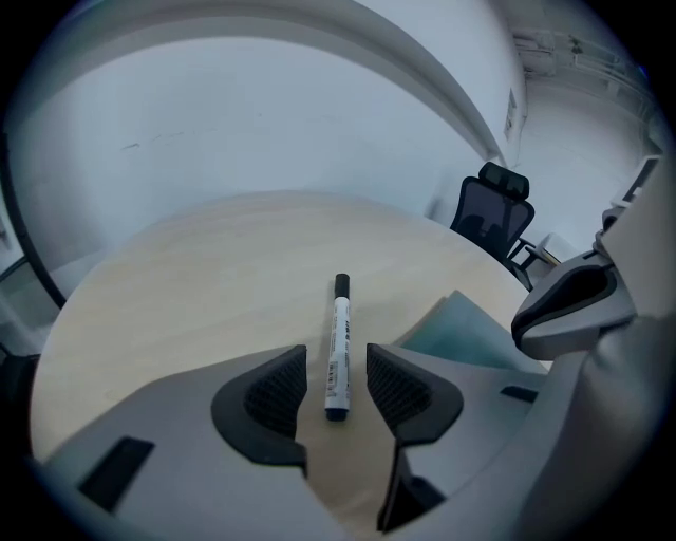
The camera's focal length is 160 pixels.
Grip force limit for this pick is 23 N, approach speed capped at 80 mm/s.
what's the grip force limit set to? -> 23 N
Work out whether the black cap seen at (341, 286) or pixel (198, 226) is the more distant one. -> pixel (198, 226)
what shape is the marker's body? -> long, thin cylinder
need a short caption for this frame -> Gripper lined up over a marker on a table
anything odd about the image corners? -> yes, dark fisheye vignetting
